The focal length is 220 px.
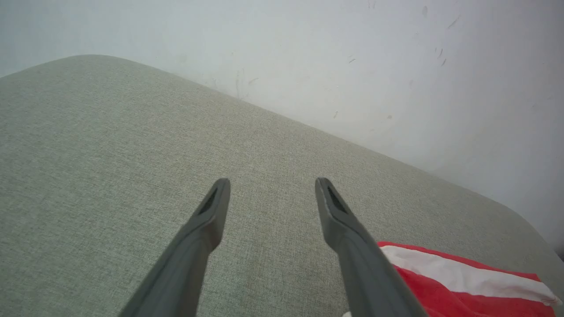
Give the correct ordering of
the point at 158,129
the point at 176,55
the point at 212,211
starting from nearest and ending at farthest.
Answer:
the point at 212,211, the point at 158,129, the point at 176,55

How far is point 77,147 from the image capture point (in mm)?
222

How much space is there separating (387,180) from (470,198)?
171 mm

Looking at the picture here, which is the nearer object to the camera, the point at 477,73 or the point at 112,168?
the point at 112,168

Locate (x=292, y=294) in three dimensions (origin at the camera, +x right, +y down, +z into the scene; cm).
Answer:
(1.0, 11.9, 17.9)

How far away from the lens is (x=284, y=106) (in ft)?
1.869

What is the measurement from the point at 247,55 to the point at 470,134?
0.585 m

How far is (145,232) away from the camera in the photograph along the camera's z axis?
17.9 centimetres

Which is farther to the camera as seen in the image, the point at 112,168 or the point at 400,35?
the point at 400,35

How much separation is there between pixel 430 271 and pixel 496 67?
47.4cm

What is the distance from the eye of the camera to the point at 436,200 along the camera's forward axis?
0.329 m

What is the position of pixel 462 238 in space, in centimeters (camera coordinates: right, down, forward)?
(24.3, 11.6, 28.0)

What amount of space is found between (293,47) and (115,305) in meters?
0.496

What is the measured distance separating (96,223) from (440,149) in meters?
0.705

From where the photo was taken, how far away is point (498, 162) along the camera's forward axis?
1.851 feet

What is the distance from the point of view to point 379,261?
60mm

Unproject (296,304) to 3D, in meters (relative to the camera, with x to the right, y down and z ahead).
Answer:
(0.013, 0.125, 0.174)

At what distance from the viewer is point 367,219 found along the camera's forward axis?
10.15 inches

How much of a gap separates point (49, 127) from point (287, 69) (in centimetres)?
42.5

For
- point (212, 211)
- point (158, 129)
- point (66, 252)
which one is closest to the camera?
point (212, 211)

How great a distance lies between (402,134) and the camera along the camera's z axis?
0.562 m

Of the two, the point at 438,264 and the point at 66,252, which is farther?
the point at 438,264

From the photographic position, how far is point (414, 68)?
0.465 metres
